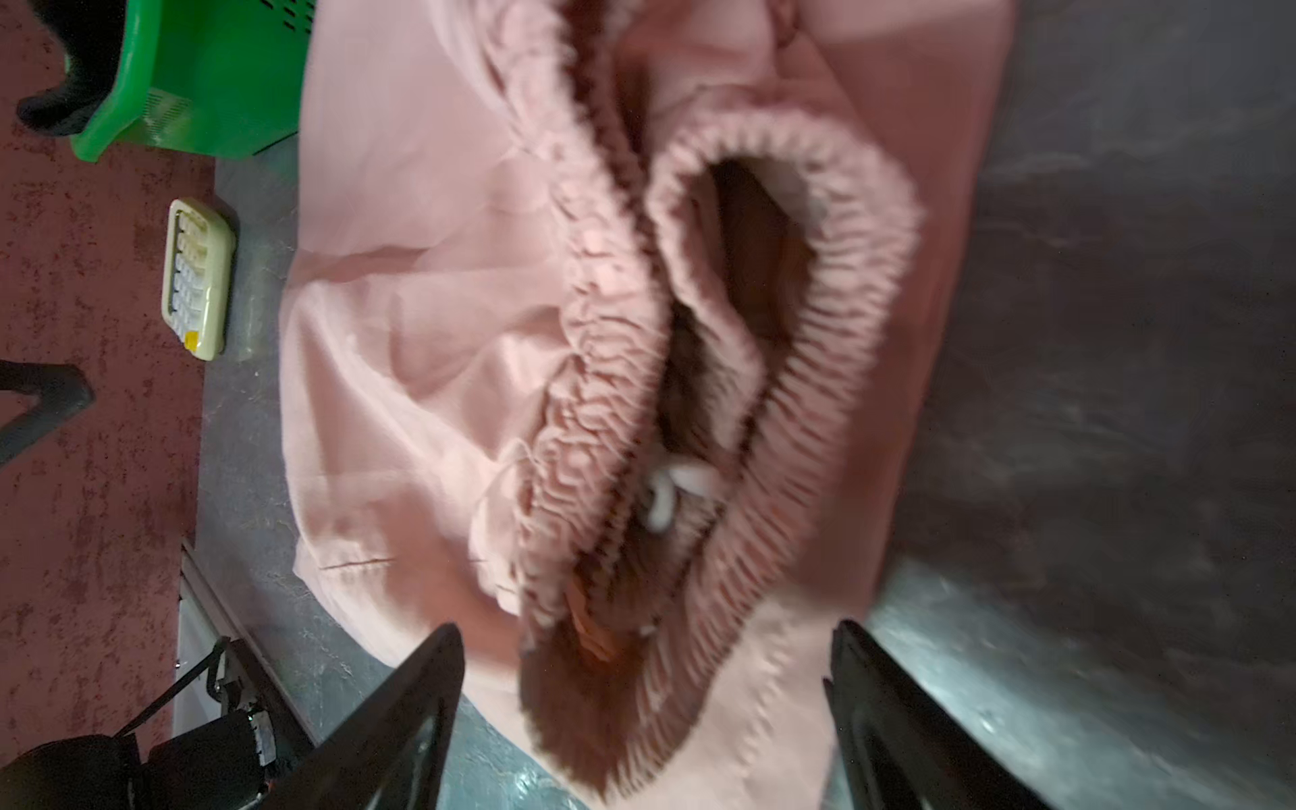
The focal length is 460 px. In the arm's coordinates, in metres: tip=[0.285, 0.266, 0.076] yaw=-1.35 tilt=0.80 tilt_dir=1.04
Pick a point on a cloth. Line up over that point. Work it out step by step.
Cloth: at (601, 282)
Where the gripper would land: (751, 571)
Offset right in the image ≈ 0.000 m
Offset up in the image ≈ 0.071 m
Image right, in the arm's axes = (cos(yaw), sin(yaw)) = (cos(-1.35), sin(-1.35)) = (0.219, -0.976)
Image up, in the arm's axes = (-sin(yaw), cos(yaw)) = (0.976, 0.219)
Move = offset right * image right + offset up * image up = 0.000 * (0.219, -0.976) + 0.071 * (0.976, 0.219) = (0.069, 0.016) m
New position = tip + move = (0.285, 0.266) + (0.069, 0.016) = (0.354, 0.282) m
Length of the move = sqrt(0.069^2 + 0.016^2) = 0.071 m
Lined up before the move (within 0.02 m)? 0.071 >= 0.02, so no
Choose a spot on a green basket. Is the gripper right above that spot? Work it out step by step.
Green basket: at (204, 94)
Where the gripper would land: (751, 571)
Offset right in the image ≈ -0.288 m
Offset up in the image ≈ 0.217 m
Image right, in the arm's axes = (cos(yaw), sin(yaw)) = (cos(-1.35), sin(-1.35)) = (0.219, -0.976)
Image up, in the arm's axes = (-sin(yaw), cos(yaw)) = (0.976, 0.219)
Move = offset right * image right + offset up * image up = -0.288 * (0.219, -0.976) + 0.217 * (0.976, 0.219) = (0.149, 0.329) m
New position = tip + move = (0.285, 0.266) + (0.149, 0.329) = (0.434, 0.595) m
Length of the move = sqrt(0.149^2 + 0.329^2) = 0.361 m
Lined up (within 0.02 m)? 0.361 >= 0.02, so no
